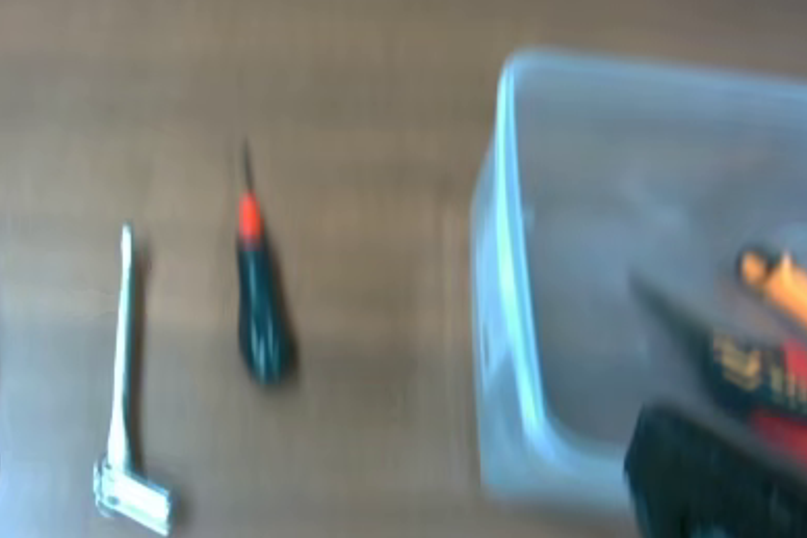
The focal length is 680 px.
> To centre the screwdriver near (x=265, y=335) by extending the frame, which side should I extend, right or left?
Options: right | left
left
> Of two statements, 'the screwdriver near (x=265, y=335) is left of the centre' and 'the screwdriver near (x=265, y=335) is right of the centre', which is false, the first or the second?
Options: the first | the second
the second
